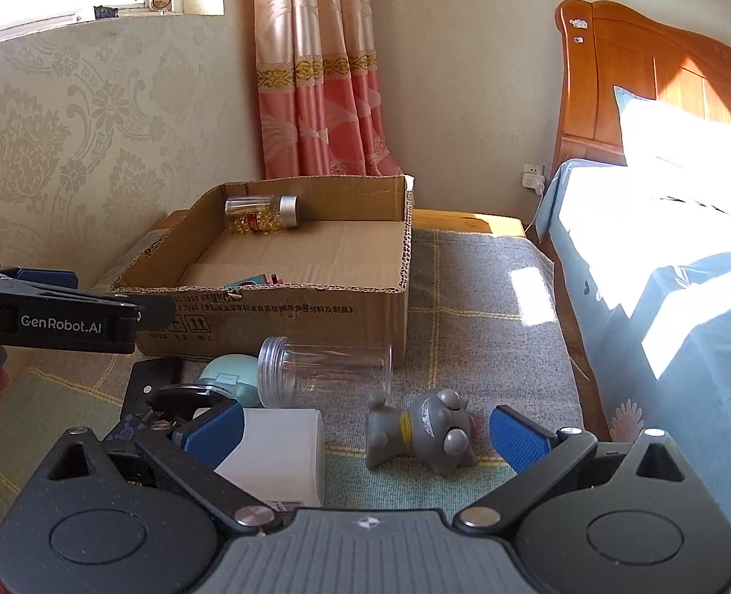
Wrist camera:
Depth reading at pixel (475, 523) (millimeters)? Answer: 53
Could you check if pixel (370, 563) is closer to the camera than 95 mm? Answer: yes
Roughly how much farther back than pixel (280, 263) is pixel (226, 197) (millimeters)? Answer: 69
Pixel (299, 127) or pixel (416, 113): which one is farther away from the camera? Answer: pixel (416, 113)
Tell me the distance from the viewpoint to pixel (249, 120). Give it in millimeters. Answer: 858
